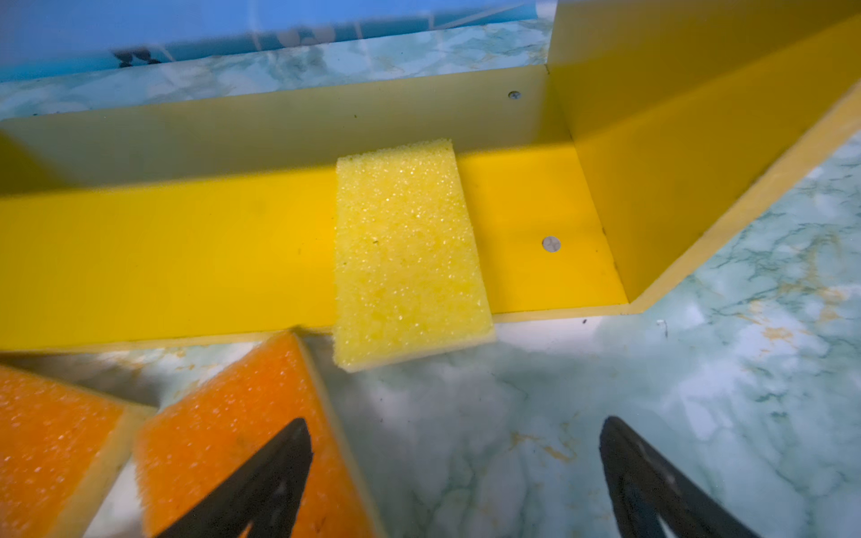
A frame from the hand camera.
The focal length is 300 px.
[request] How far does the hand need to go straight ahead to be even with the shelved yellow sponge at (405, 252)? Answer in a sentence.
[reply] Along the tool axis, the shelved yellow sponge at (405, 252) sits beyond the tool tip by 71 millimeters.
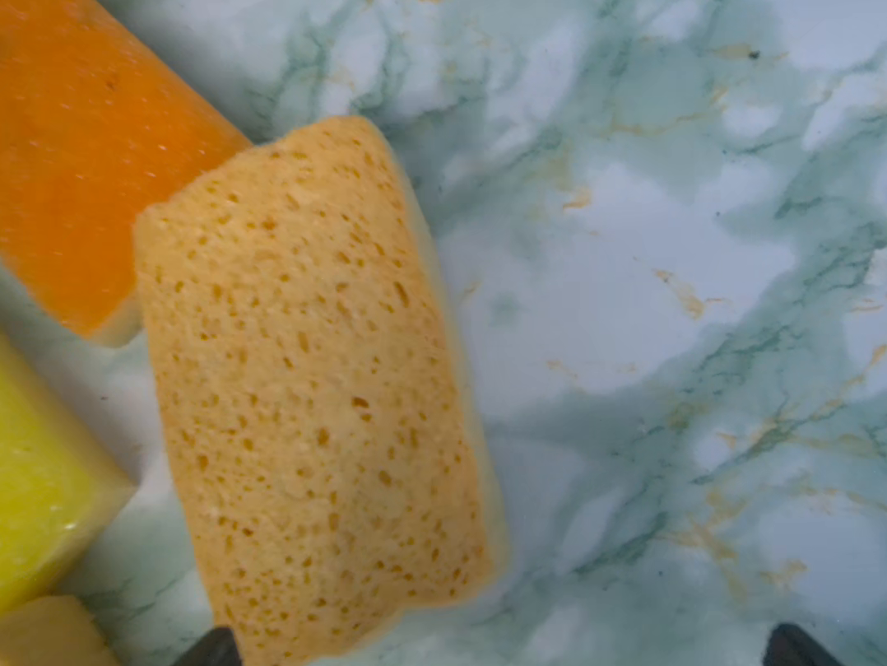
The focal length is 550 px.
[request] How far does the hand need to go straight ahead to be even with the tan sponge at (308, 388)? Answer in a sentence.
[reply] Along the tool axis, the tan sponge at (308, 388) sits beyond the tool tip by 45 millimeters.
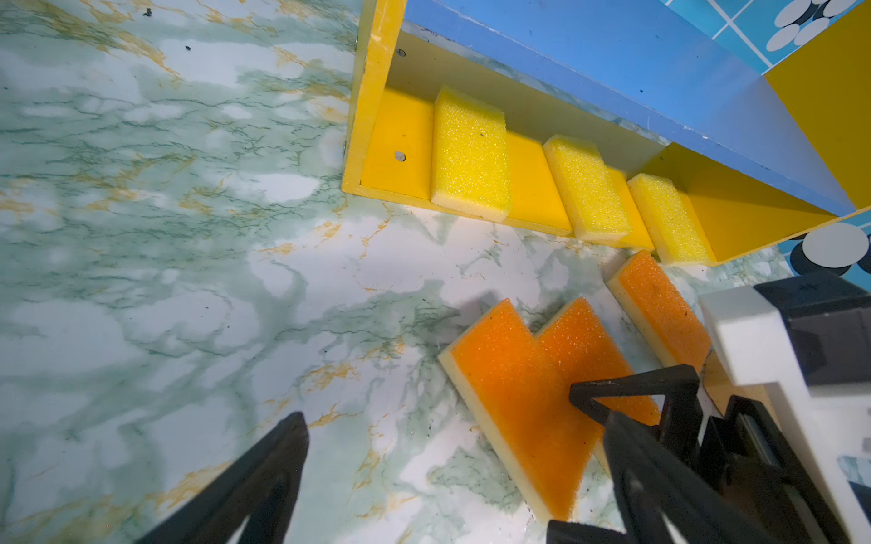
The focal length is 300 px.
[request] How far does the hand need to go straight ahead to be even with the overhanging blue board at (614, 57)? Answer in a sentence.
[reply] Along the tool axis, the overhanging blue board at (614, 57) sits beyond the tool tip by 168 millimeters.
